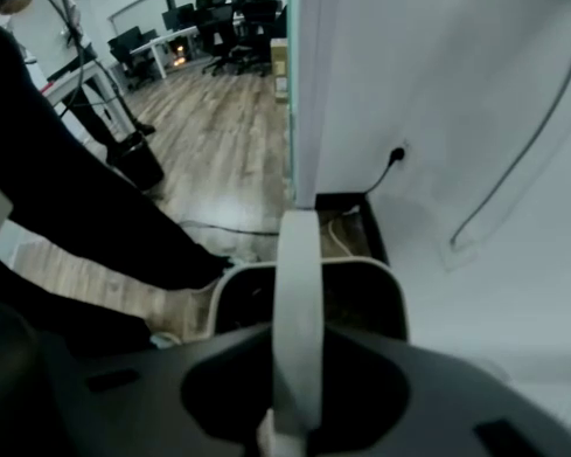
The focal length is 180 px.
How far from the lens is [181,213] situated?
78.4 cm

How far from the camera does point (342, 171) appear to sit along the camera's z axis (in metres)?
0.56

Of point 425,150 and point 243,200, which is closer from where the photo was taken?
point 425,150

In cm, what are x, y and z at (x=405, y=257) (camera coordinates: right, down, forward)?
(34.0, 8.0, 43.1)

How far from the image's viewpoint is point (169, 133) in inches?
46.28

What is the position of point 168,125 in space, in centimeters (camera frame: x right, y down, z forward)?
(-100.0, -88.1, 125.6)

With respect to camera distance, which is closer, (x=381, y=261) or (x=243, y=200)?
(x=381, y=261)

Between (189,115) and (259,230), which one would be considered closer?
(259,230)

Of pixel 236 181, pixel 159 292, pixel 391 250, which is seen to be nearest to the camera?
pixel 391 250

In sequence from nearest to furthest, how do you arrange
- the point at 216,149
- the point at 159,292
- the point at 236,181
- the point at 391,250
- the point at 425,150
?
the point at 425,150, the point at 391,250, the point at 159,292, the point at 236,181, the point at 216,149

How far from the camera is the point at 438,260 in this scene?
303 mm

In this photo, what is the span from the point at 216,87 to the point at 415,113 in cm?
209.9

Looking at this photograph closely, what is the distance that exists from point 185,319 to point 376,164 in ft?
2.81

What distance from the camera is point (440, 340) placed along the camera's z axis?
0.26m

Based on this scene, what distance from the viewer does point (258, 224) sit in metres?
0.72

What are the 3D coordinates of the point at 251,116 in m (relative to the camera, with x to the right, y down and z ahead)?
(-0.254, -0.819, 1.173)

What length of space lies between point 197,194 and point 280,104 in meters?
0.99

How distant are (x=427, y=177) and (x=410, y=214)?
0.12 meters

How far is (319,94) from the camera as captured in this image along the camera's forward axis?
0.35 meters

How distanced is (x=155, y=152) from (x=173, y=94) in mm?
1362

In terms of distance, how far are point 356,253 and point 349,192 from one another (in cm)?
23.6

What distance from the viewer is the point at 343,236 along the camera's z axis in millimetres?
673

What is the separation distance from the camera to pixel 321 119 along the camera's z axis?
41.3 centimetres
